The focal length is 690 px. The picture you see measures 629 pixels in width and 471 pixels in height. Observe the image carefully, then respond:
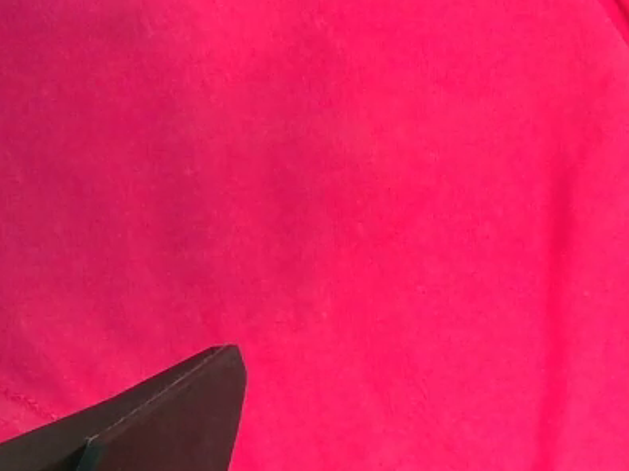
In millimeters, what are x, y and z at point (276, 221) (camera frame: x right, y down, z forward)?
(-11, -4, 231)

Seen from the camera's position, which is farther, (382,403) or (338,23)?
(382,403)

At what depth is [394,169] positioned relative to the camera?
23.9 cm

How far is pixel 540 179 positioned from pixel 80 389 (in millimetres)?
173

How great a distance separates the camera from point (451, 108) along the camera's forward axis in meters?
0.241

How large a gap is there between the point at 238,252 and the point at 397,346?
0.220ft

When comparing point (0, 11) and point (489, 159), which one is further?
point (489, 159)

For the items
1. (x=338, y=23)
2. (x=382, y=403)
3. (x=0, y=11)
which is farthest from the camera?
(x=382, y=403)

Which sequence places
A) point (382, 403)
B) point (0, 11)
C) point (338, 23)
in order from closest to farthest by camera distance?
point (0, 11) → point (338, 23) → point (382, 403)

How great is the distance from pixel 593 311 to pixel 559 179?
5.9 centimetres

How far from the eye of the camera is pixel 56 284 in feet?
0.714

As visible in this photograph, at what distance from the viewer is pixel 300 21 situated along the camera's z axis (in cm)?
22.4

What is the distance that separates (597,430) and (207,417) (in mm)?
211

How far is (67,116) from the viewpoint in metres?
0.212

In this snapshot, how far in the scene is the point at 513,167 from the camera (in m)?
0.250

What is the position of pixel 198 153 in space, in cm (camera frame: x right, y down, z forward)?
(-3.4, -2.5, 22.2)

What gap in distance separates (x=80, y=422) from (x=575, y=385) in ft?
0.727

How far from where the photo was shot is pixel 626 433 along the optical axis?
0.284 m

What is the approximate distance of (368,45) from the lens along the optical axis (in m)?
0.230

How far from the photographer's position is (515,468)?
0.889 feet

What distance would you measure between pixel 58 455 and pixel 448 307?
0.179 m

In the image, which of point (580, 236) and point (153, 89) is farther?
point (580, 236)

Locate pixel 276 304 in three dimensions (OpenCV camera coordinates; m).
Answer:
(-0.012, 0.023, 0.235)
